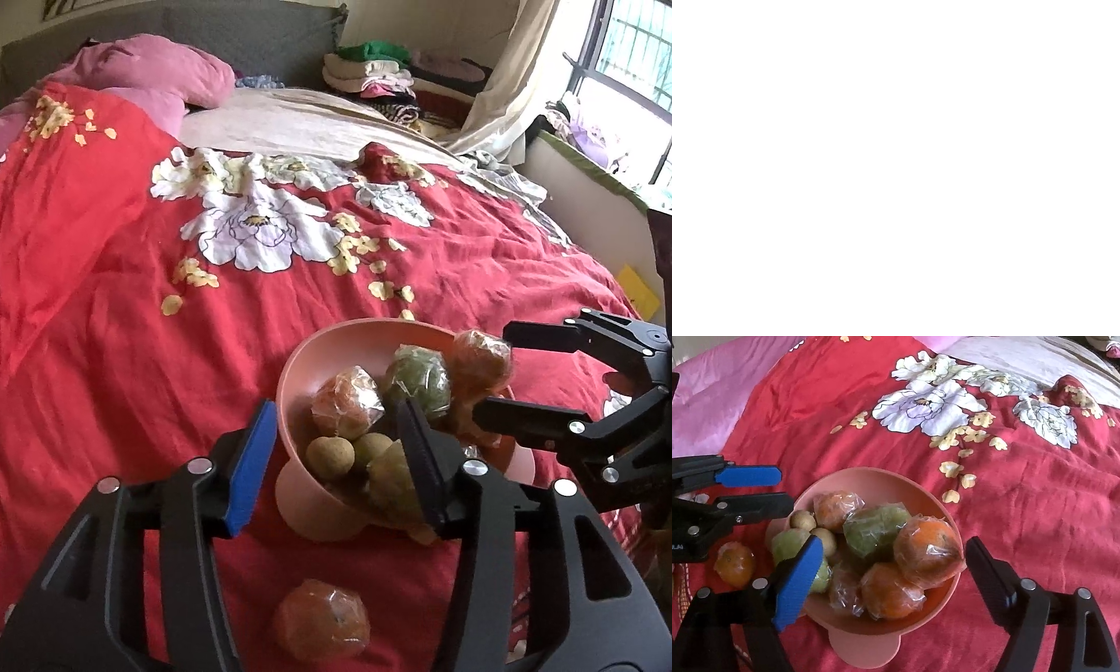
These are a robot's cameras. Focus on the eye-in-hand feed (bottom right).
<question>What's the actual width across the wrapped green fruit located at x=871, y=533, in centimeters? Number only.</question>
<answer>4.9</answer>
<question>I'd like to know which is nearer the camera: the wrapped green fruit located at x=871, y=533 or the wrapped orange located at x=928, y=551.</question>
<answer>wrapped orange</answer>
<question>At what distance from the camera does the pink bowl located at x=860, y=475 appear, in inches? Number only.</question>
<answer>8.0</answer>
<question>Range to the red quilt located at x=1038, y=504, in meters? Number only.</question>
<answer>0.160</answer>
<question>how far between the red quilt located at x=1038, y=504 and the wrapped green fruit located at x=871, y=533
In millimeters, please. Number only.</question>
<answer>144</answer>
